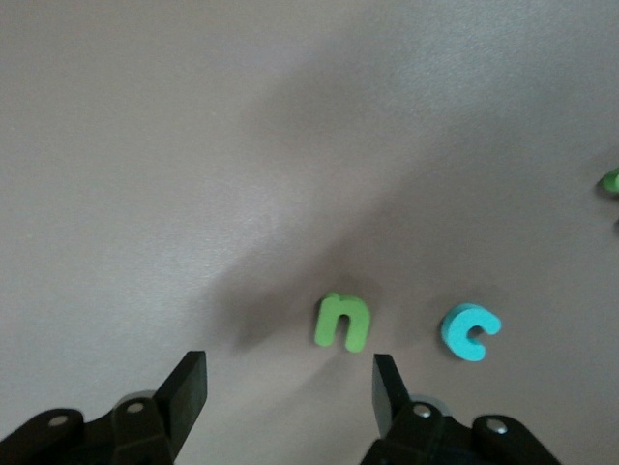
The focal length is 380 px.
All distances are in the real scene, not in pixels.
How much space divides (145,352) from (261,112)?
12.8 cm

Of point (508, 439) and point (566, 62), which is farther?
point (566, 62)

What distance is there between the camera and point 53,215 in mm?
175

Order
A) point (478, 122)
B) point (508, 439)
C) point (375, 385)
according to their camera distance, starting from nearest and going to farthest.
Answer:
point (508, 439), point (375, 385), point (478, 122)

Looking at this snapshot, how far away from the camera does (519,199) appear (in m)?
0.172

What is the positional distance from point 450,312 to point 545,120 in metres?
0.097

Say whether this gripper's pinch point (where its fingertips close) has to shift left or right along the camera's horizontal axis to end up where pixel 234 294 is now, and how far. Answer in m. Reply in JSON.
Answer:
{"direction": "left", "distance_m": 0.027}

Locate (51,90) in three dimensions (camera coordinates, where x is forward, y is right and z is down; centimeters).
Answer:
(16.8, -11.8, -6.6)

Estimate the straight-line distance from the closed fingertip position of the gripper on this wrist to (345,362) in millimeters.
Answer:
32

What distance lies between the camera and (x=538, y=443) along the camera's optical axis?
9.6 cm

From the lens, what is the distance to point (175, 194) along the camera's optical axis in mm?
173

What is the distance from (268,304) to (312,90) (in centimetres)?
10.1

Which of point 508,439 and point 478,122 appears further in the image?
point 478,122

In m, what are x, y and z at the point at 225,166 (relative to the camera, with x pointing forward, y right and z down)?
(0.171, -0.040, -0.032)

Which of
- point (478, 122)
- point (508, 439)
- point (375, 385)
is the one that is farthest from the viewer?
point (478, 122)

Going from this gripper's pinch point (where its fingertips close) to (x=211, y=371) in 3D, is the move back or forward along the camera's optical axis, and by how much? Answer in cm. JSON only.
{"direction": "forward", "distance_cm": 2.0}

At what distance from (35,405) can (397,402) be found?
0.598ft

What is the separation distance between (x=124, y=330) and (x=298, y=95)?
13.9cm

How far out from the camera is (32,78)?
0.167 metres

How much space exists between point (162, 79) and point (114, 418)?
0.137 metres

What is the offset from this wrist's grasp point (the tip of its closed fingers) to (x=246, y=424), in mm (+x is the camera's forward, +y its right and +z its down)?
(23, -23, 32)

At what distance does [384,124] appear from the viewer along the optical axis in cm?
16.8

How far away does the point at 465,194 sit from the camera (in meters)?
0.172

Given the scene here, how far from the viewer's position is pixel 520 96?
6.54 inches

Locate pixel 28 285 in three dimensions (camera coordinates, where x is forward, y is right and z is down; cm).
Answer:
(17.9, -13.7, 2.3)

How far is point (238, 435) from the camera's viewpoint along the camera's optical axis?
0.188m
